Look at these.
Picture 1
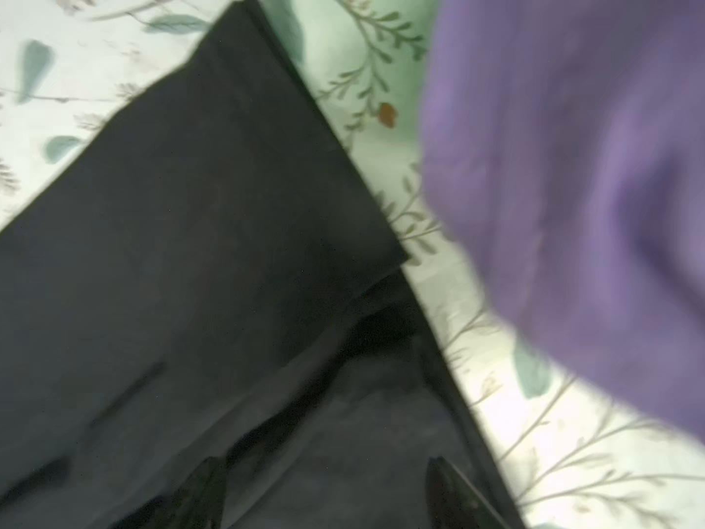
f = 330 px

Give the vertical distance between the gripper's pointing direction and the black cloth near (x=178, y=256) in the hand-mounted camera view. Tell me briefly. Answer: 29 millimetres up.
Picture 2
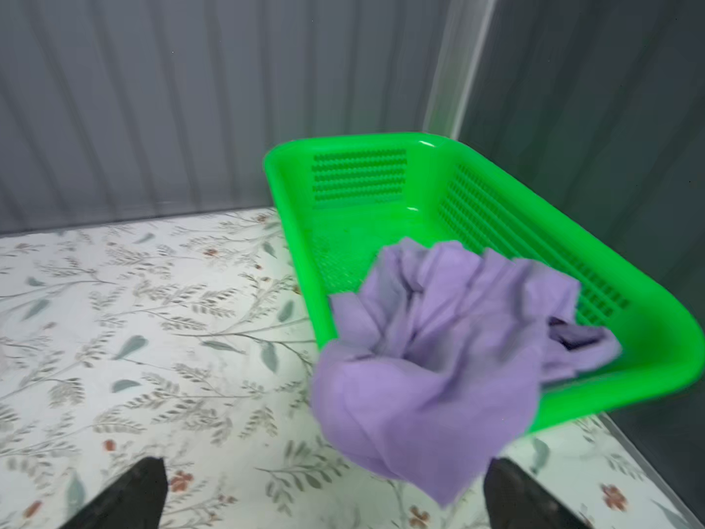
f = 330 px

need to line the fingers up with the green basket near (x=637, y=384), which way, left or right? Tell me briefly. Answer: Looks like right.
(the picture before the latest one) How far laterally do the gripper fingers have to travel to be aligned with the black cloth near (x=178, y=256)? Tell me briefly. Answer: Approximately 69 millimetres left.
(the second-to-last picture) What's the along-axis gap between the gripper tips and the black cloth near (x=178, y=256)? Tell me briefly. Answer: Something like 86 millimetres.
